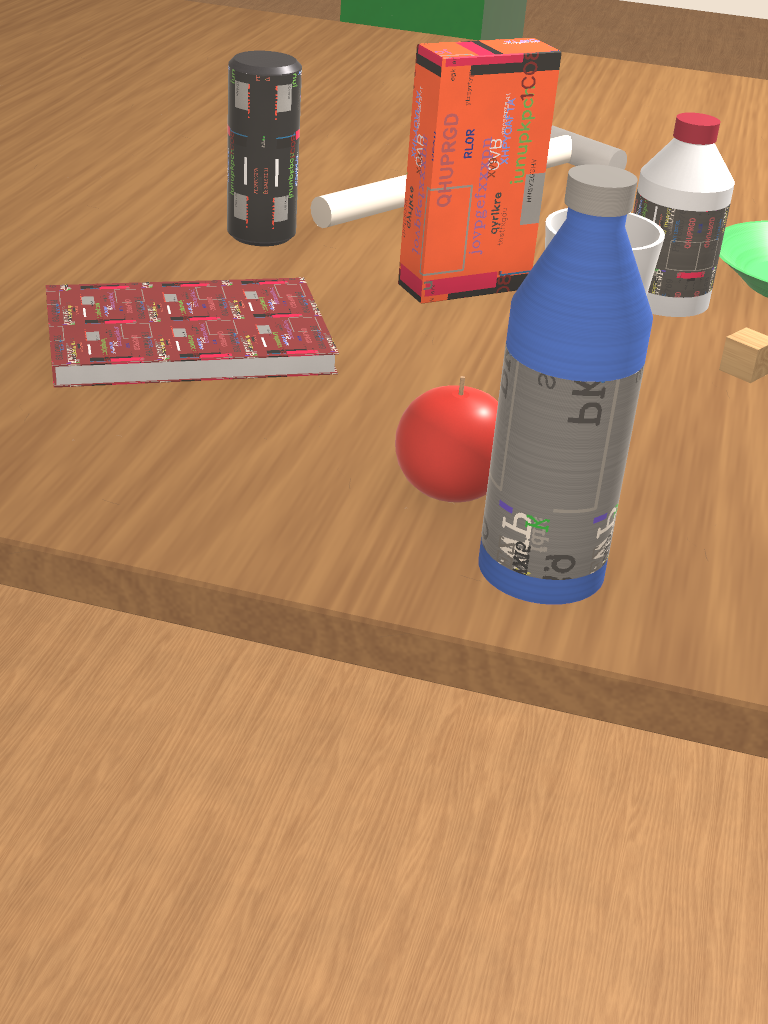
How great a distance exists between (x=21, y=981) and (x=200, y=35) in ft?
3.361

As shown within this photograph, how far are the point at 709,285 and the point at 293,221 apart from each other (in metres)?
0.314

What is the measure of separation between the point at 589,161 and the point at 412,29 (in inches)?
71.81

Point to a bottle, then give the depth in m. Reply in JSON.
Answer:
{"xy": [686, 214], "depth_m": 0.947}

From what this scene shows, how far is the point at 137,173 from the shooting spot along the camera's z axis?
1.165 m

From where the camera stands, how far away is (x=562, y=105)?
1425 mm

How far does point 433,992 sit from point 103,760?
0.464 meters

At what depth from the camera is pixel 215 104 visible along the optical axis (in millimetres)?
1345

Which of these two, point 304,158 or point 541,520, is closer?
point 541,520

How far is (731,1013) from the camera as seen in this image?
130.9 centimetres

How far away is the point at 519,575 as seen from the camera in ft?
2.219

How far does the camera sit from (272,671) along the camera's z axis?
5.545 ft

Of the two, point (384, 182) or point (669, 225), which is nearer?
point (669, 225)

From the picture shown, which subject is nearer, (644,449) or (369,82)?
(644,449)

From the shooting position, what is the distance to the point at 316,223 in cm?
108.8

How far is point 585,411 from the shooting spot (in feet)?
2.045

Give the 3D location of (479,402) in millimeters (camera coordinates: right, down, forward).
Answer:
(50, -58, 730)

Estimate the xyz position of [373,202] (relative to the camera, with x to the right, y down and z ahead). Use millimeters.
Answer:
(-8, -246, 1098)
